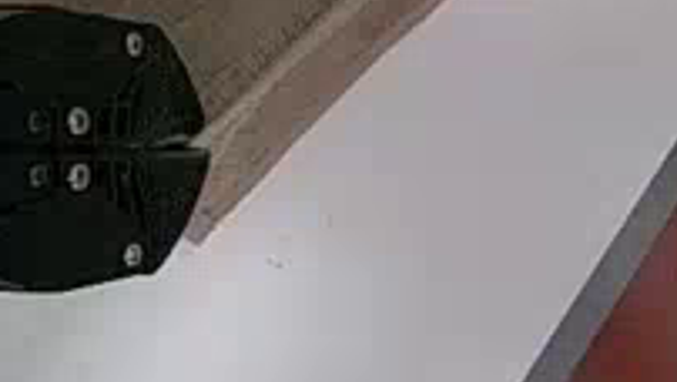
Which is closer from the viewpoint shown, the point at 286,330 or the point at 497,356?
the point at 286,330

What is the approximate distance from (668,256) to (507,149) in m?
2.073

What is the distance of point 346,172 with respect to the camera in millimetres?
407

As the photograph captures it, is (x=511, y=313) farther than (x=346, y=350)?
Yes

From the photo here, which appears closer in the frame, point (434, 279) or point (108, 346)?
point (108, 346)

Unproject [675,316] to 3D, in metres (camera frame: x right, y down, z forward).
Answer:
(1.192, 0.449, 2.458)

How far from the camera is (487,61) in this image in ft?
1.425

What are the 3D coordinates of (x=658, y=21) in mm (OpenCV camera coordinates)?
(241, -127, 512)

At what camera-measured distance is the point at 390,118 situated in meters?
0.411

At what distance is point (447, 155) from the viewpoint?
444 mm

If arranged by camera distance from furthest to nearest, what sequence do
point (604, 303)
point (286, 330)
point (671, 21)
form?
point (604, 303) > point (671, 21) > point (286, 330)

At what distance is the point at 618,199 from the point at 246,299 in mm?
321

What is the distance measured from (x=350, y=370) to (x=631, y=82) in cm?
29.2

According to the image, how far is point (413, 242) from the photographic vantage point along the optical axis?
0.455m

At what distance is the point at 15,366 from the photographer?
1.139 ft

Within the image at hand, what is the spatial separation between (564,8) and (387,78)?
0.145m

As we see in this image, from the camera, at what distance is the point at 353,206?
41.7 centimetres

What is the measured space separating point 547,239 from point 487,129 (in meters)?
0.121

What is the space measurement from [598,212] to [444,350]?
167mm

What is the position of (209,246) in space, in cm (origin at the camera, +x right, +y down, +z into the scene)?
(-6.2, 2.7, 37.6)

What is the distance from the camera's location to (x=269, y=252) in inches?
15.70

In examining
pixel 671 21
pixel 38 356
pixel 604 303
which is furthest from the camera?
pixel 604 303

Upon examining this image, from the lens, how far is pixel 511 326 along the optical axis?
0.539 m
